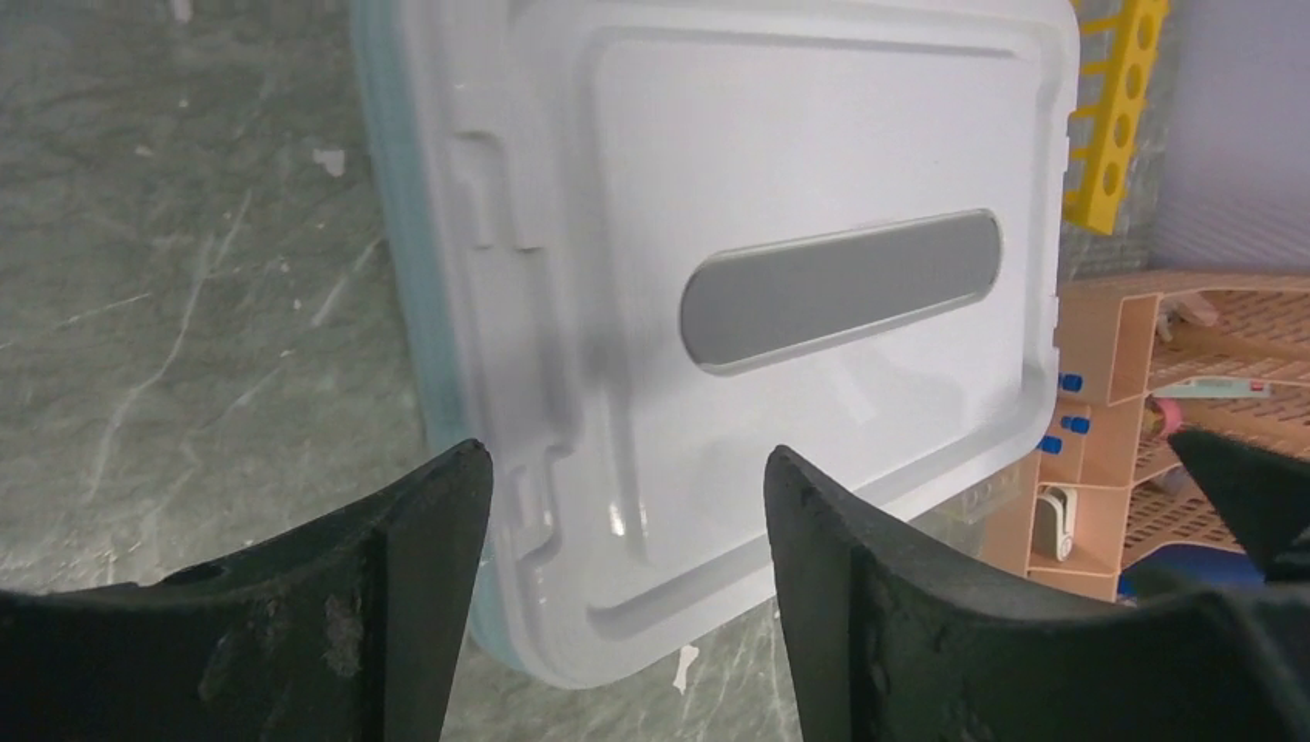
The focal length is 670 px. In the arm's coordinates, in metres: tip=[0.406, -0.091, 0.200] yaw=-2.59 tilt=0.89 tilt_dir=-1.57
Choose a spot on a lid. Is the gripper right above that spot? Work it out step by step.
Lid: at (734, 197)
Going straight down, the gripper lands at: (565, 425)
Offset right in the picture ≈ 0.054 m
Offset up in the picture ≈ 0.062 m
Picture right, in the arm's axes = (cos(yaw), sin(yaw)) = (cos(-2.59), sin(-2.59)) = (-0.852, -0.524)
Picture up, in the arm's axes = (-sin(yaw), cos(yaw)) = (0.524, -0.852)
Move = offset right × picture right + offset up × picture up = 0.054 × (-0.852, -0.524) + 0.062 × (0.524, -0.852) = (-0.014, -0.081) m
Target = tip + move = (0.406, -0.091) + (-0.014, -0.081) = (0.392, -0.172) m
Length of the move = √((-0.014)² + (-0.081)²) = 0.082 m
Lined up (within 0.02 m)? 0.082 ≥ 0.02, so no
